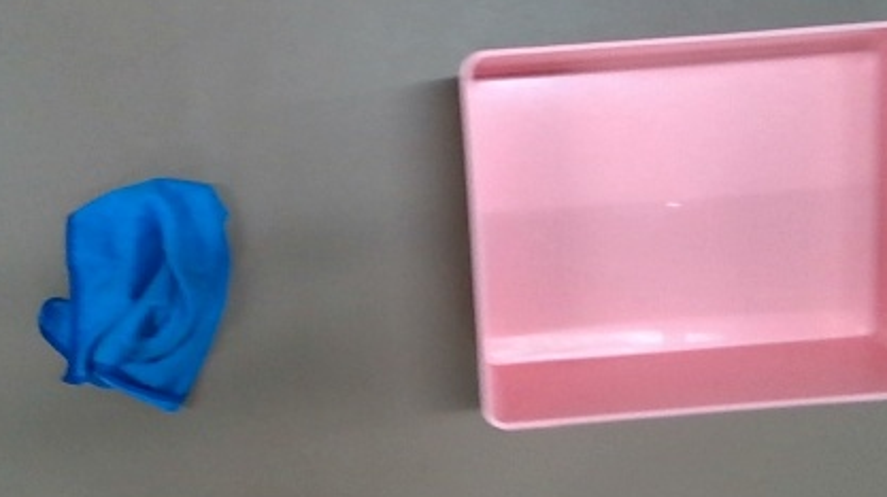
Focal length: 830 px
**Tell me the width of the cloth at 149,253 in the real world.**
About 11.4 cm.

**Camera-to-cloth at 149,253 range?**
About 57.6 cm.

